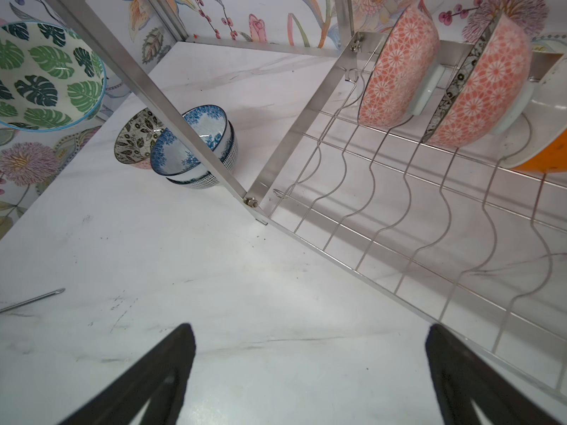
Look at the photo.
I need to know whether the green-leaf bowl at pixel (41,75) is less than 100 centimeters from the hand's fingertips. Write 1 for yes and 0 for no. 1
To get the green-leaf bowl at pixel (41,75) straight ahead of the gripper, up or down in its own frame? up
